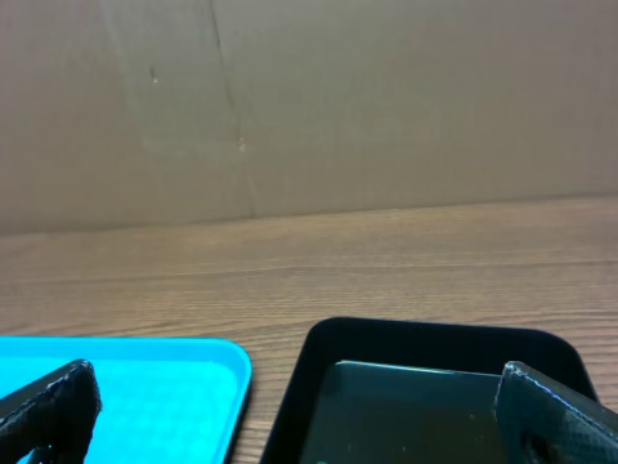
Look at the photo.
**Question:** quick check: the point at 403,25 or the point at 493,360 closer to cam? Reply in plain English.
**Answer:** The nearer to the camera, of the point at 403,25 and the point at 493,360, is the point at 493,360.

